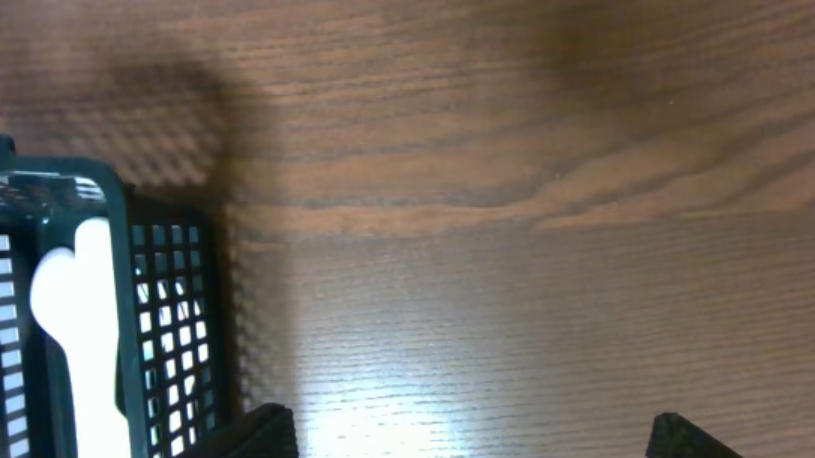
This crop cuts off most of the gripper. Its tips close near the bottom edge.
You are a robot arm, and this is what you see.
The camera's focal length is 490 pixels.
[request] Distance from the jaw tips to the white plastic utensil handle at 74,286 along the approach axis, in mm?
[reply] 161mm
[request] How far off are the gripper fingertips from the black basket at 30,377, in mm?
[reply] 295mm
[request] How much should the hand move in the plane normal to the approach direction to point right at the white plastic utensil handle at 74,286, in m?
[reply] left by 0.215m / down by 0.046m
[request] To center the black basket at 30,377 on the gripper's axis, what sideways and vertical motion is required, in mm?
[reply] left by 241mm / down by 93mm
